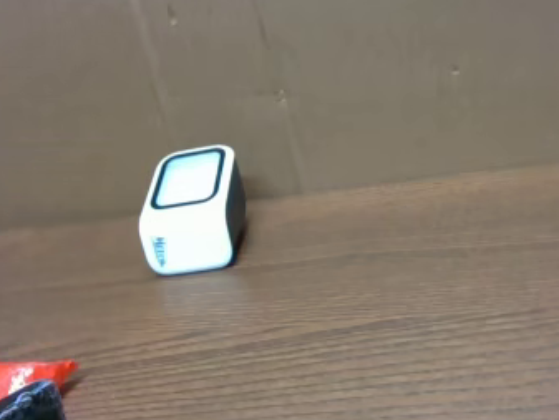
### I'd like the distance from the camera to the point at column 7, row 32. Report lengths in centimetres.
about 66.6 cm

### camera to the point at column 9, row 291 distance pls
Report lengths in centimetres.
about 60.6 cm

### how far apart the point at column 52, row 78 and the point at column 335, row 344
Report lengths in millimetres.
about 499 mm

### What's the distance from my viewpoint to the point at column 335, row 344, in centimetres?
about 39.4 cm

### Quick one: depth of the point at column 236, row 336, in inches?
about 17.0 in

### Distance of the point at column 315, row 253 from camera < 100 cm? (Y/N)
Y

